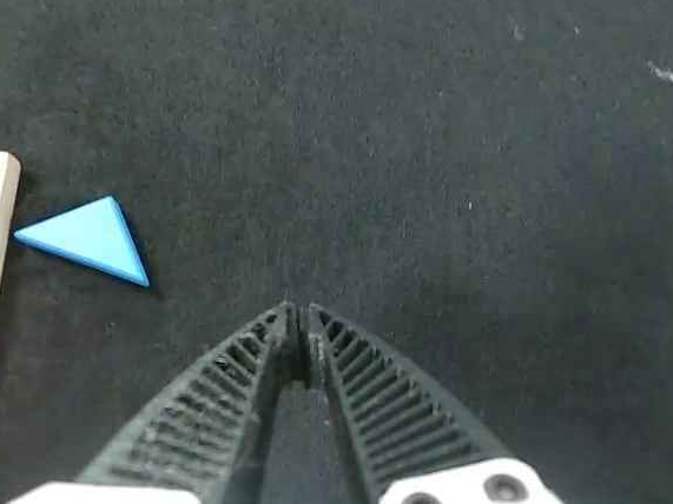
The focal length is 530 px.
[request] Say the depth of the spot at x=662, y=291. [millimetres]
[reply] 195mm
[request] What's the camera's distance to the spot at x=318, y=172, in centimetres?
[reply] 20.3cm
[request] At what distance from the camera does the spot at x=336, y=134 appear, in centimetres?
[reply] 20.9cm
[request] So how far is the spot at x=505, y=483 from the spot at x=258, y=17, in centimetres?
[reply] 20.5cm
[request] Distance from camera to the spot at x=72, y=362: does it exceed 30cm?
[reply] No
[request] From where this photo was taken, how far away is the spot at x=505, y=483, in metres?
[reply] 0.080m
